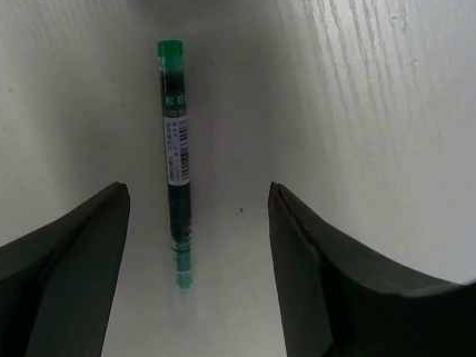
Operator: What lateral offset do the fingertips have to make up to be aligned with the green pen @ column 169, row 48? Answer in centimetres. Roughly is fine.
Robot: left 1 centimeter
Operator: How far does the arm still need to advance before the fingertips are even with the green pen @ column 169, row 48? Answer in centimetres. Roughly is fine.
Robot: 5 centimeters
